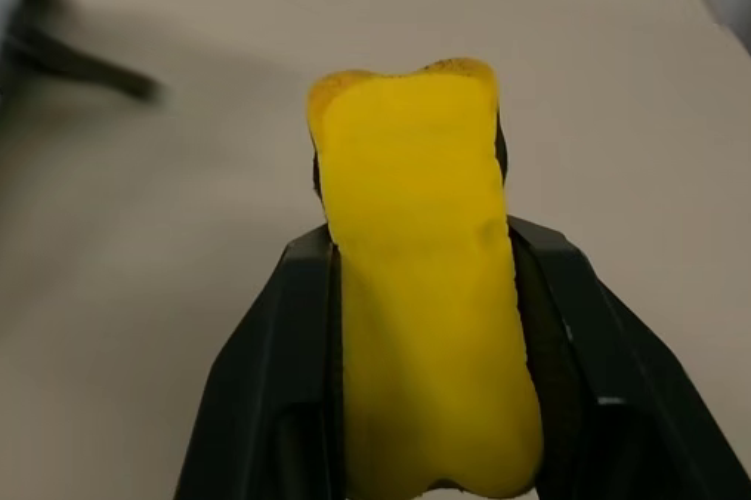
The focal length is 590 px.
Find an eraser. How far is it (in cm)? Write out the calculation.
Location: (429, 293)
Edges: (403, 74), (448, 483)
Apparent span = √((448 - 403)² + (483 - 74)²) = 411 px
True span ≈ 5.8 cm
Distance = focal length · true span / apparent span = 590 · 5.8 / 411 = 8.3 cm
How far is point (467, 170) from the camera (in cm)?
8.5
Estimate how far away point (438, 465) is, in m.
0.070
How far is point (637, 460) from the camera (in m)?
0.062
